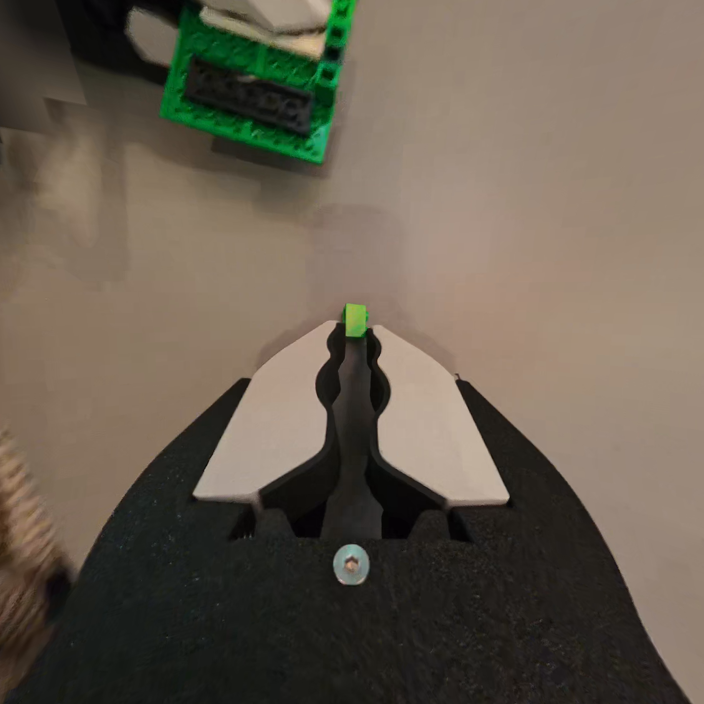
Given the spot at 212,0 and the grey tabletop at 545,181, return the one closer to the camera.

the spot at 212,0

Given the spot at 625,182 and the spot at 287,549, return the one closer to the camera.

the spot at 287,549

Checking: how far is the spot at 410,341 from my camera right now? Report lengths in millimetres.

154 mm

Report the depth value at the small green brick at 355,320. Report lengths in millimetres.

147 mm

Estimate how far from the lens the spot at 320,289 is. Report lengths in millimetres.

157 mm

